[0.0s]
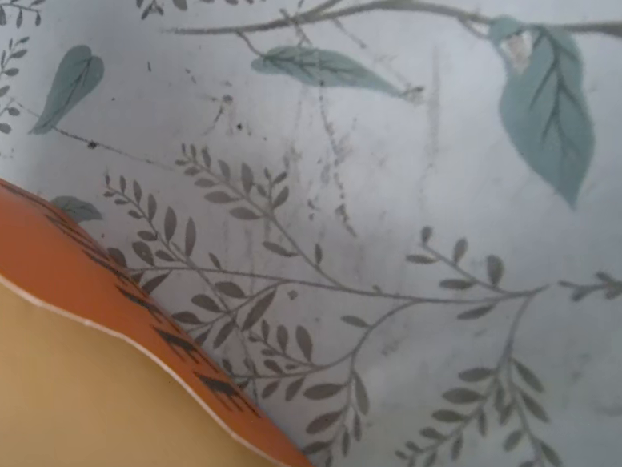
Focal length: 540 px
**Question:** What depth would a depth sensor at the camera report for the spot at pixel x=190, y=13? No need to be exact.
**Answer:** approx. 6in

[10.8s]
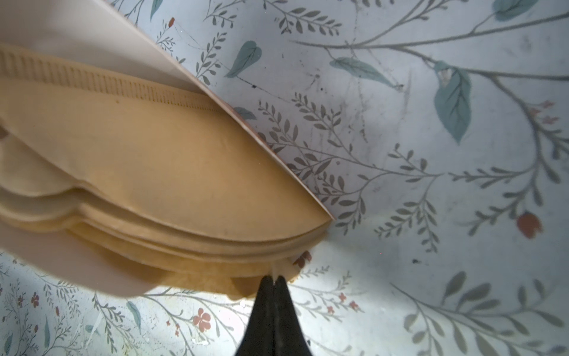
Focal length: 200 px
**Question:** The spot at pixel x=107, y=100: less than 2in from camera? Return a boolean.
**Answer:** false

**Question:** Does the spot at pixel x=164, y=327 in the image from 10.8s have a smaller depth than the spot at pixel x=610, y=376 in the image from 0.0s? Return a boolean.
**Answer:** false

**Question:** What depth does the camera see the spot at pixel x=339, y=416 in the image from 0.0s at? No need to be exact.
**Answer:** approx. 5in

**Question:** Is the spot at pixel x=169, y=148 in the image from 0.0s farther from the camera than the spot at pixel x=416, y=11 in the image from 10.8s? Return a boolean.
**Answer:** true

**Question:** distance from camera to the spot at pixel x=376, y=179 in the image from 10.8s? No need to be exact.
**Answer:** approx. 4in

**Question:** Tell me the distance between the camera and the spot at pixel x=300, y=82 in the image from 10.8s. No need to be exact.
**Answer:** approx. 5in

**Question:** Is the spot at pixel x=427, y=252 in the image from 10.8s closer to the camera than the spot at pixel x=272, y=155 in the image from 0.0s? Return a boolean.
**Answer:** true

